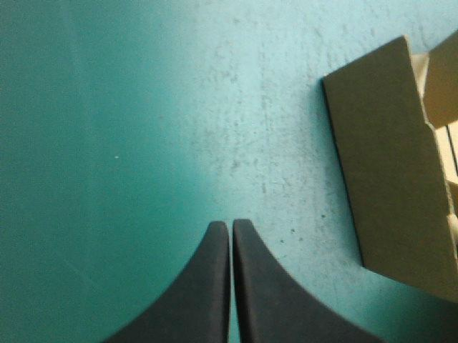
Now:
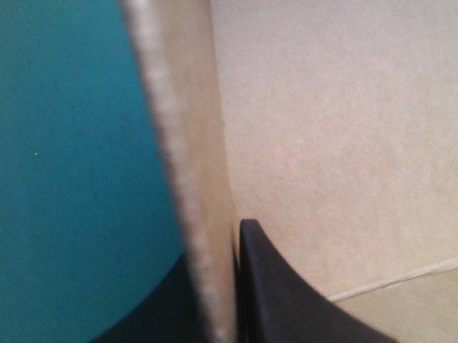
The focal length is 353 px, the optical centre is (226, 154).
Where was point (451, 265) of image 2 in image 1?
out of view
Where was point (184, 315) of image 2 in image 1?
on the gripper
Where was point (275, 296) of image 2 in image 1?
on the gripper
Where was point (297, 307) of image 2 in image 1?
on the gripper
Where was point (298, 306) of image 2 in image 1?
on the gripper
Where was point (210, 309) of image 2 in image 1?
on the gripper
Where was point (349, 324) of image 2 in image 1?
on the gripper
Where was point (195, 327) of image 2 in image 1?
on the gripper
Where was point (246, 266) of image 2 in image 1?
on the gripper
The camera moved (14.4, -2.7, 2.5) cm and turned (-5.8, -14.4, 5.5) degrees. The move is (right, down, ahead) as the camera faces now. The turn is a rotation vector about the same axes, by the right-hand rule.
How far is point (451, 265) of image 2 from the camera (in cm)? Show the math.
In image 1: out of view, so can't triangulate
Depth by eye ≈ 24.2 cm
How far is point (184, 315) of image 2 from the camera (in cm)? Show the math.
In image 1: it moves with the camera, so can't triangulate
Depth by eye ≈ 6.7 cm
